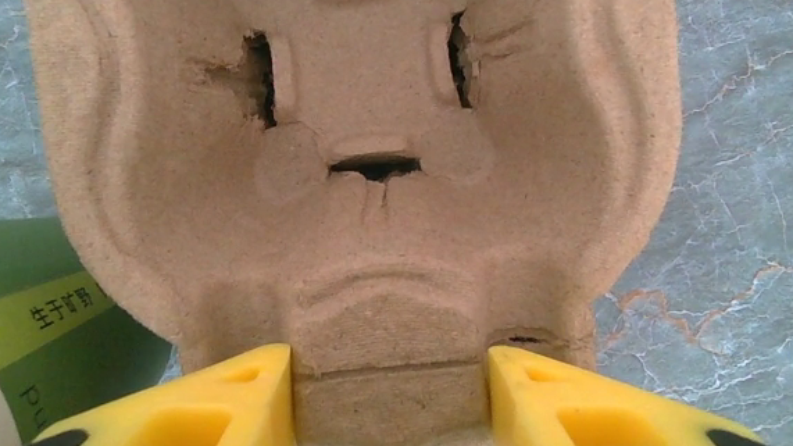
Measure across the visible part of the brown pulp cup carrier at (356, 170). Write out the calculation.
Actual size: about 9.9 cm
Edges: (50, 170), (674, 170)
Size in pixels = 674 - 50 = 624 px
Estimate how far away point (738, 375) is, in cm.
18.4
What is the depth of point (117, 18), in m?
0.09
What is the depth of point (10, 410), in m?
0.08
